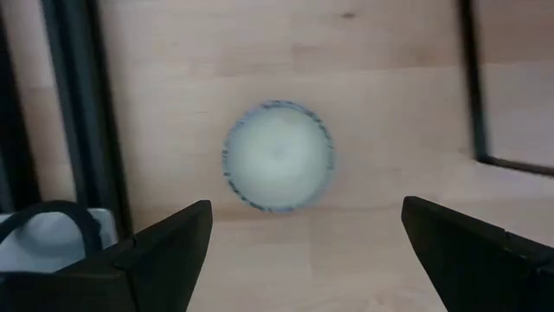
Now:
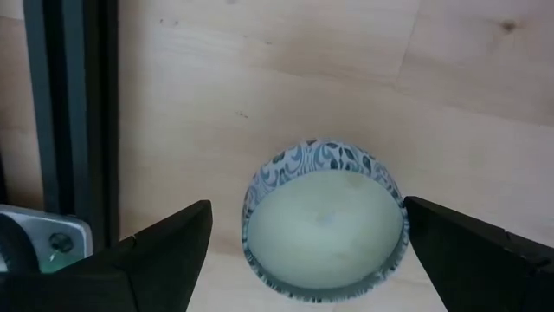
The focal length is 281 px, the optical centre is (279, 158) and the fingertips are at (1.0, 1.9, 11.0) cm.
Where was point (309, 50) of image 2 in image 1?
[233, 59]
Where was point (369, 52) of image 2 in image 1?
[269, 51]
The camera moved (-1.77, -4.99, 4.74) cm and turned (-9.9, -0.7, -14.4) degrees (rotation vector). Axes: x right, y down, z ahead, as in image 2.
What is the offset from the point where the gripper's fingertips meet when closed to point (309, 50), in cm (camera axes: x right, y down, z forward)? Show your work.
Same point in image 1: (233, 59)
Lens distortion: small
With the camera's turn undone = (233, 59) rotated by (9.9, 0.7, 14.4) degrees = (267, -8)
Disparity in y = -8 - 50 = -58 px
Pixels from centre = -8 - 158 = -166 px
Depth = (focal length * move down - pixels from centre * move ahead) / disparity = (281 * (-4.99) - (-166) * 4.74) / (-58) = (-1402.19 - (-786.84)) / (-58) = -615.35 / (-58) = 10.6 cm
Right of the camera = (x - centre x) * depth / focal length = (309 - 279) * 10.6 / 281 = 1.1 cm
Down from the camera = (y - centre y) * depth / focal length = (50 - 158) * 10.6 / 281 = -4.1 cm
From the fingertips = (right, down, depth) - fingertips = (1.1, -4.1, 10.6) - (1.0, 1.9, 11.0) = (0.1, -6.0, -0.4) cm
Is that point where the fingertips would close? no
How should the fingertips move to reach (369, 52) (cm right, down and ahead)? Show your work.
Same point in image 1: (269, 51)
Lens distortion: small
With the camera's turn undone = (269, 51) rotated by (9.9, 0.7, 14.4) degrees = (307, -7)
Disparity in x = 307 - 369 = -62 px
Pixels from centre = 307 - 279 = 28 px
Depth = (focal length * move right - pixels from centre * move ahead) / disparity = (281 * (-1.77) - 28 * 4.74) / (-62) = (-497.37 - 132.72) / (-62) = -630.09 / (-62) = 10.2 cm
Right of the camera = (x - centre x) * depth / focal length = (369 - 279) * 10.2 / 281 = 3.3 cm
Down from the camera = (y - centre y) * depth / focal length = (52 - 158) * 10.2 / 281 = -3.8 cm
From the fingertips = (right, down, depth) - fingertips = (3.3, -3.8, 10.2) - (1.0, 1.9, 11.0) = (2.3, -5.7, -0.8) cm
Is that point where the fingertips would close? no
